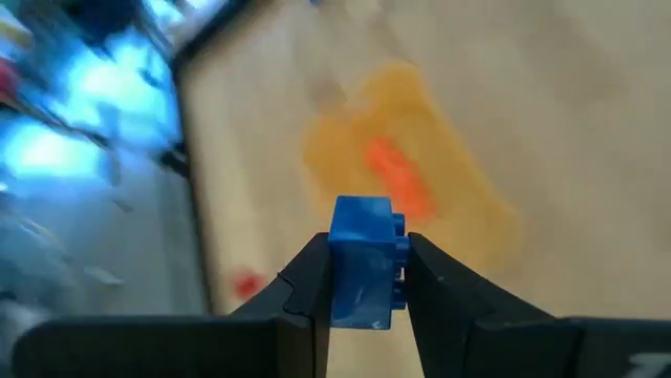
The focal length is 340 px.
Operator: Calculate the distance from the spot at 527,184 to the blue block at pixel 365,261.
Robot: About 0.275 m
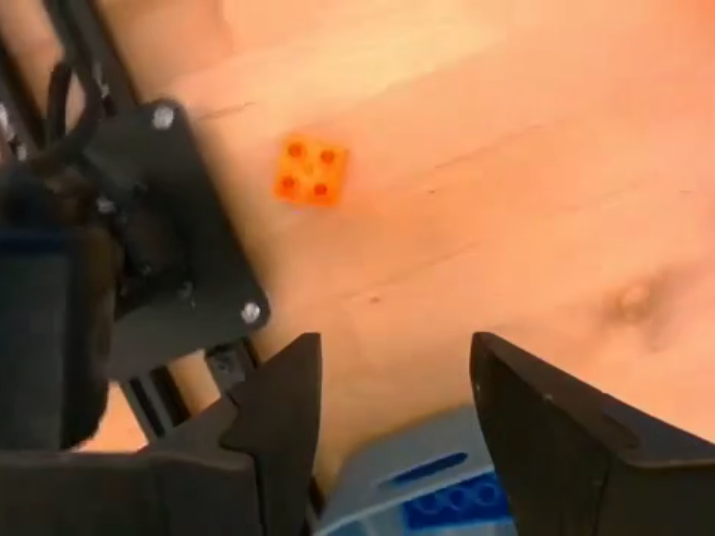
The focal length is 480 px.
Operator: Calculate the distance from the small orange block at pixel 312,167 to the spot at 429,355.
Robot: About 0.131 m
